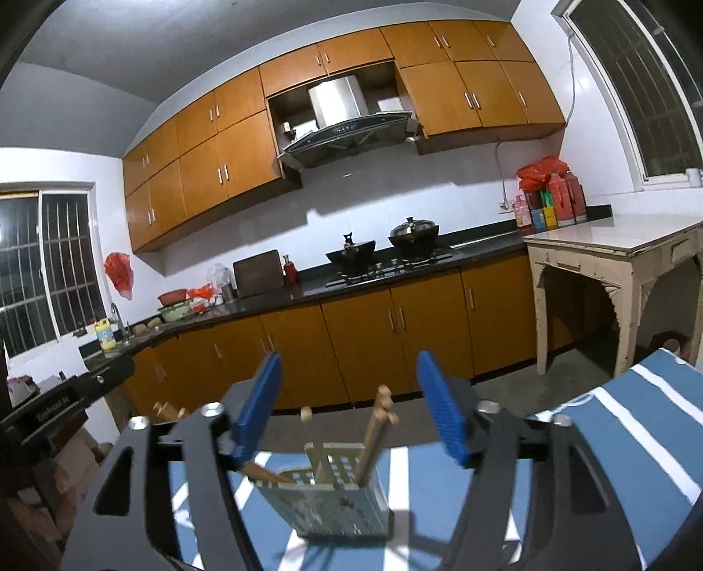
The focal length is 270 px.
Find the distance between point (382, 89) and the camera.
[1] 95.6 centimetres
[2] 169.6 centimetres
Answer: 2
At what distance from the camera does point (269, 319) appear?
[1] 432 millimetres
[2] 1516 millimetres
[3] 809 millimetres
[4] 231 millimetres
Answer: 2
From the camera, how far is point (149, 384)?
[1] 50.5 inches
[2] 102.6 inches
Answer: 1
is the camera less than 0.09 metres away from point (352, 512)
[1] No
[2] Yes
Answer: 1
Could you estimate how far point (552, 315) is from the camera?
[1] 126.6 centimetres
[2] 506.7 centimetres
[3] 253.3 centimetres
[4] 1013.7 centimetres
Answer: 1
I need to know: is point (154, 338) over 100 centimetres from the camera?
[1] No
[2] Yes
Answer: 2
